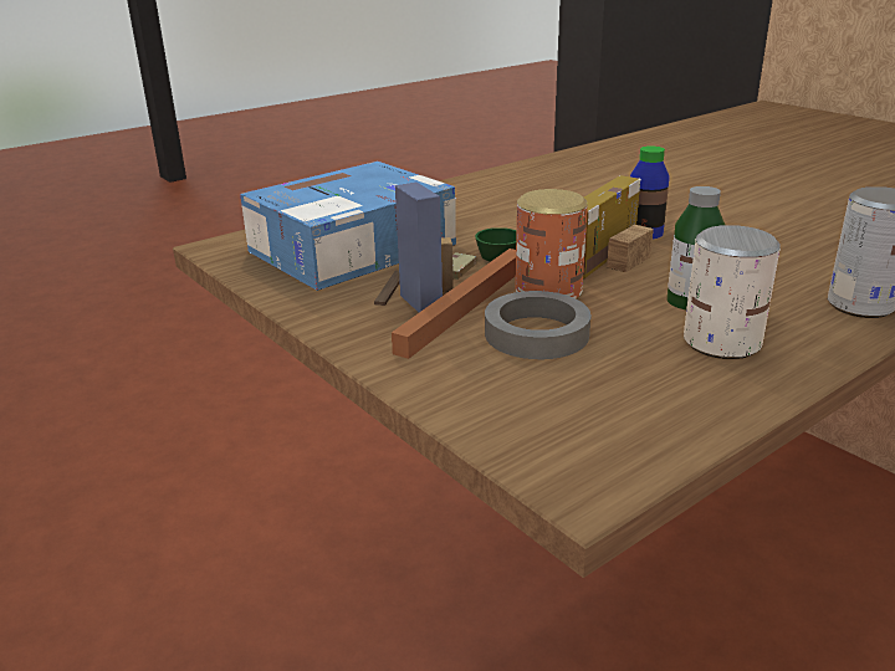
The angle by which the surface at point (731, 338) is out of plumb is 0°.
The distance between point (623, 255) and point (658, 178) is 13.5 cm.
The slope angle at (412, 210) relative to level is 90°.
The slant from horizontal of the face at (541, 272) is 90°.
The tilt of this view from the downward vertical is 62°.
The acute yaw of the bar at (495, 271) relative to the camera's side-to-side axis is 59°.
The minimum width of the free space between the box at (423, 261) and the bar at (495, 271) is 0.8 cm.
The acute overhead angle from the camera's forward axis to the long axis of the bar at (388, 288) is 13°.
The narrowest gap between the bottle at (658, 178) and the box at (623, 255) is 5.1 cm.
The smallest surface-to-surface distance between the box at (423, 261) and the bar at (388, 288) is 1.0 cm.
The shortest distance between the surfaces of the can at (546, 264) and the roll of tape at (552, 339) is 1.1 cm.
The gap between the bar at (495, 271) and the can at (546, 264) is 1.7 cm.
